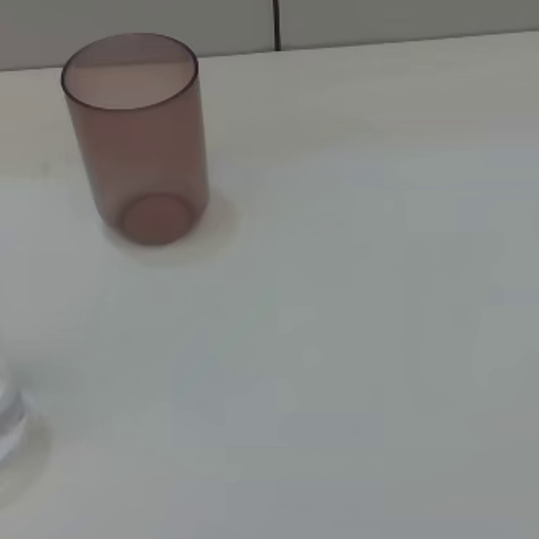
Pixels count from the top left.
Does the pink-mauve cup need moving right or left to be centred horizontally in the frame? right
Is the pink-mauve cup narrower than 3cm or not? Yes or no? No
